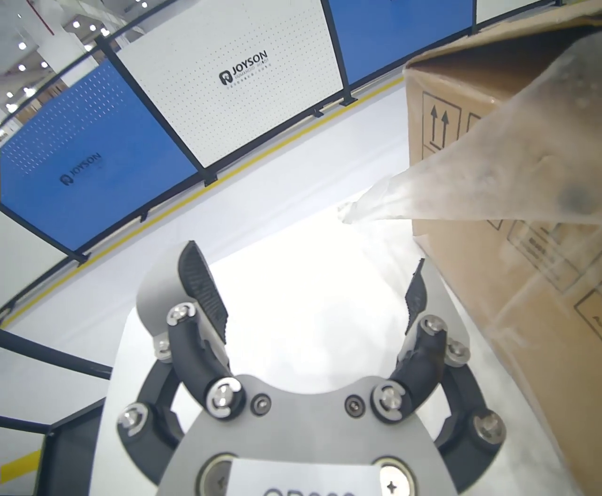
Checking: how far is pixel (384, 223) from my camera right now?
(A) 27cm
(B) 47cm
(C) 83cm
A
Checking: how far is the box at pixel (442, 93) from my camera right now?
(A) 24cm
(B) 11cm
(C) 16cm
(D) 36cm
B
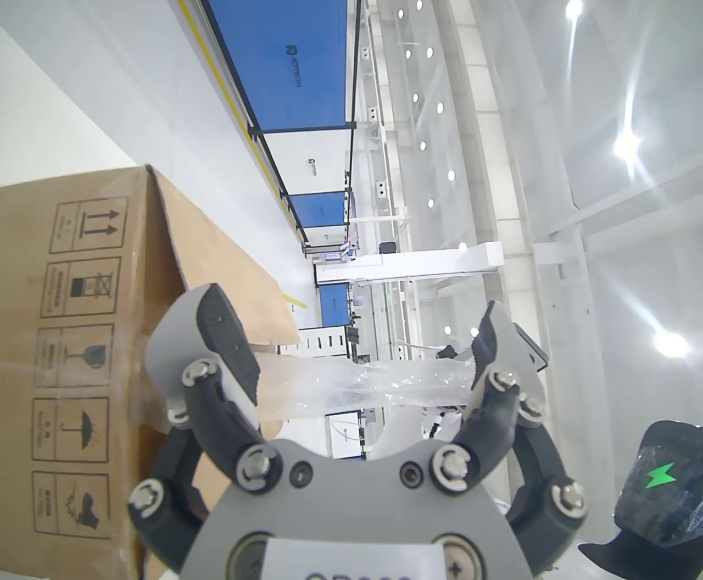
Checking: how far is pixel (486, 289) from my camera right now?
(A) 350cm
(B) 742cm
B
Checking: how far is pixel (173, 213) from my camera right now?
(A) 17cm
(B) 25cm
A
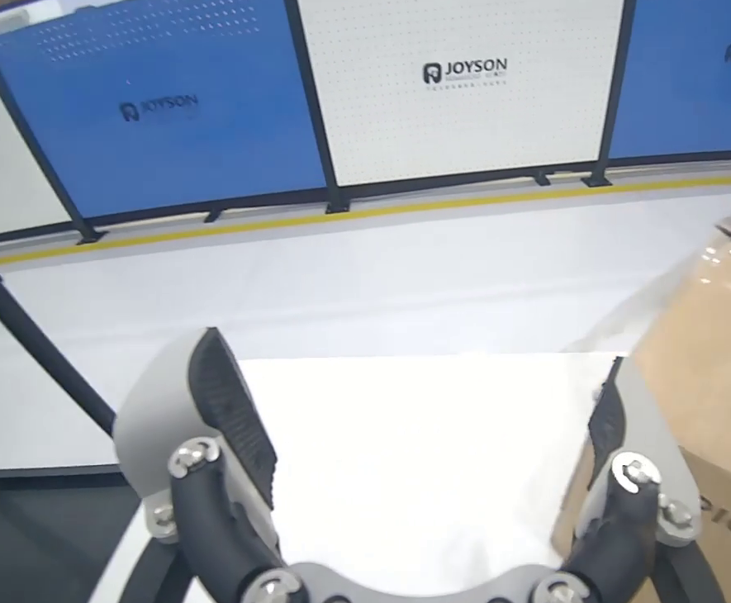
Checking: how far is pixel (313, 14) from my camera right now?
(A) 103cm
(B) 178cm
B
Checking: how far is pixel (300, 254) from my camera right now?
(A) 2046cm
(B) 196cm
(C) 428cm
(D) 936cm
B
